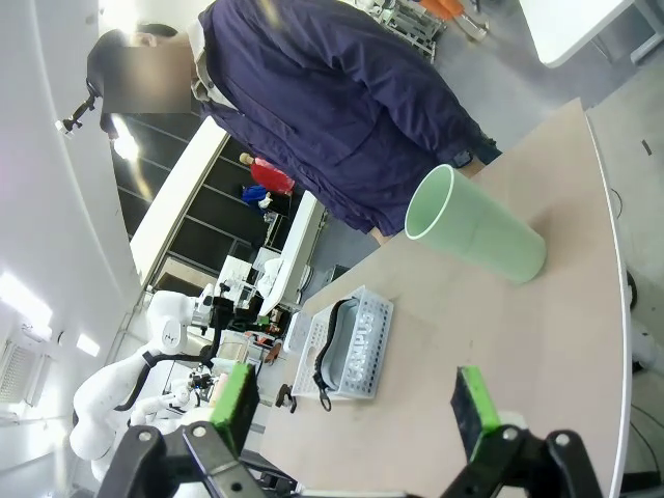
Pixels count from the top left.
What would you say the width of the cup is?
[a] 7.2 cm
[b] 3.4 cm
a
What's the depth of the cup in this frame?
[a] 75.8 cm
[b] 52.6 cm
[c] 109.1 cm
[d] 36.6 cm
d
